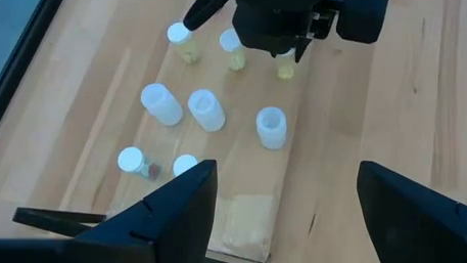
Would shifting the gripper slightly rightward, as seen by the camera, bring it nearer to the white bottle at (159, 102)? -> no
A scan reads the image's pixels row by row starting from the top. Which does it reach first, the white bottle at (159, 102) or the small pale whitish plastic bottle at (180, 36)? -> the small pale whitish plastic bottle
To close the sideways distance to the small pale whitish plastic bottle at (180, 36), should the arm shift left or right as seen by the wrist camera? -> left
